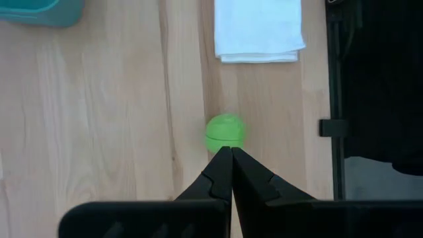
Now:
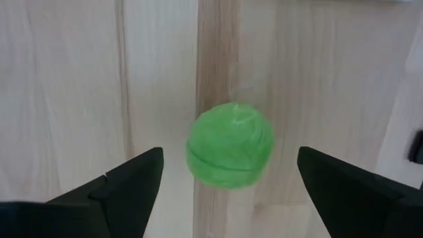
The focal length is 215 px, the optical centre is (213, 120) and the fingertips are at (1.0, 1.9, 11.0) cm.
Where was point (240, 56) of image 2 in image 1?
[223, 92]
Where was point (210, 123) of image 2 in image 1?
[215, 122]
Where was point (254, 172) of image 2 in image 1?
[238, 141]
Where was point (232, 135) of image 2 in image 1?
[226, 125]
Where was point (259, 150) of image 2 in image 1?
[238, 131]
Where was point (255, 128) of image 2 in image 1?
[235, 121]
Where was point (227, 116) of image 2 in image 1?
[222, 117]
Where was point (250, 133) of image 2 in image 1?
[233, 123]
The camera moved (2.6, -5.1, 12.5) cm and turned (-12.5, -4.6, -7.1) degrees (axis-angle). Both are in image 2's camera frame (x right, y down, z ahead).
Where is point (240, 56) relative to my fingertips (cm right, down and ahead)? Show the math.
Match in image 1: (223, 92)
Lens distortion: small, but the parallax is too slight for a reliable depth
Depth by eye ≈ 12.9 cm
Right of the camera = (x - centre x) * depth / focal length = (240 - 213) * 12.9 / 215 = 1.6 cm
Down from the camera = (y - centre y) * depth / focal length = (56 - 120) * 12.9 / 215 = -3.8 cm
From the fingertips = (right, down, depth) - fingertips = (1.6, -3.8, 12.9) - (1.0, 1.9, 11.0) = (0.6, -5.7, 1.9) cm
Between the fingers? no
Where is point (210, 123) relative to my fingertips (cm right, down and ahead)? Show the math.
Match in image 1: (215, 122)
Lens distortion: small
Corrected for the turn = (215, 122) rotated by (12.5, 4.6, 7.1) degrees = (235, 76)
Shift in y = 76 - 123 = -47 px
Pixels from centre = 76 - 120 = -44 px
Depth = (focal length * move down - pixels from centre * move ahead) / shift = (215 * (-5.1) - (-44) * 12.5) / (-47) = (-1096.5 - (-550)) / (-47) = -546.5 / (-47) = 11.6 cm
Right of the camera = (x - centre x) * depth / focal length = (210 - 213) * 11.6 / 215 = -0.2 cm
Down from the camera = (y - centre y) * depth / focal length = (123 - 120) * 11.6 / 215 = 0.2 cm
From the fingertips = (right, down, depth) - fingertips = (-0.2, 0.2, 11.6) - (1.0, 1.9, 11.0) = (-1.2, -1.7, 0.6) cm
Between the fingers? maybe
